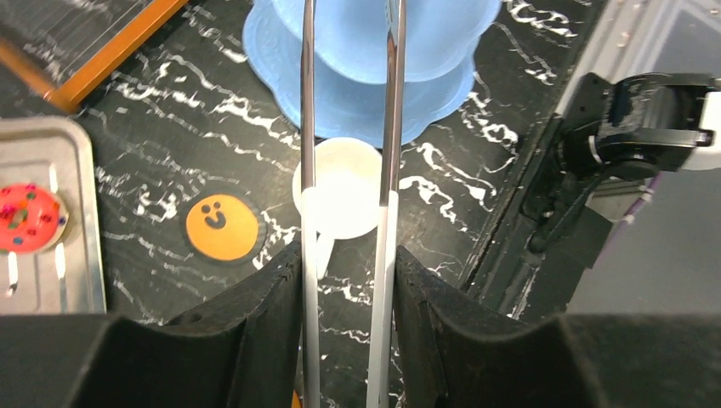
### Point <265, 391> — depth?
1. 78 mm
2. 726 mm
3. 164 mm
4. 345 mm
1

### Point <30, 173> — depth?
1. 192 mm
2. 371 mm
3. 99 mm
2

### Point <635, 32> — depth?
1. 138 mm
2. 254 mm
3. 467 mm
3

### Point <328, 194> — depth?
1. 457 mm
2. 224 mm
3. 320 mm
3

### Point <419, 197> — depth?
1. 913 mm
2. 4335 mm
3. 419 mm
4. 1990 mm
3

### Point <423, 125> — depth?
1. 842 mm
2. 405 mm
2

